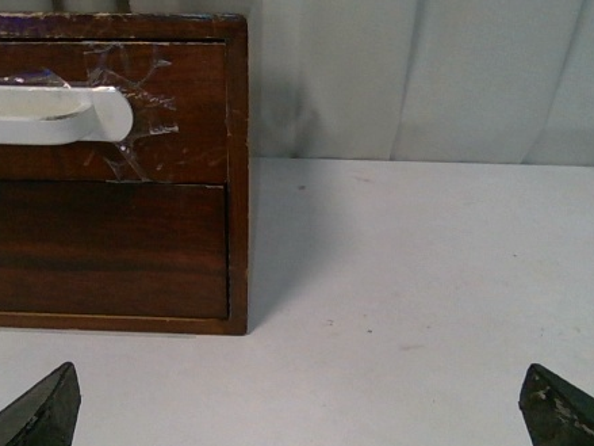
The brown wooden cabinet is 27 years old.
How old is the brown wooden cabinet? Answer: The brown wooden cabinet is 27 years old.
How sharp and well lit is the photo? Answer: The photo is slightly soft and grainy, with fairly even light and a soft shadow beside the cabinet.
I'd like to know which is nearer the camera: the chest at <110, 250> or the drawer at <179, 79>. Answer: the drawer
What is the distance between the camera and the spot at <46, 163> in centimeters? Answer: about 31.2 centimeters
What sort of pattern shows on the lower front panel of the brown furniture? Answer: dark wood grain
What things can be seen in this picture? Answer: A dark brown wooden cabinet with a white handle taped to it, a pale surface, a light curtain-like backdrop and two dark gripper tips.
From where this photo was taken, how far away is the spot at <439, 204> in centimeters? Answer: about 59.8 centimeters
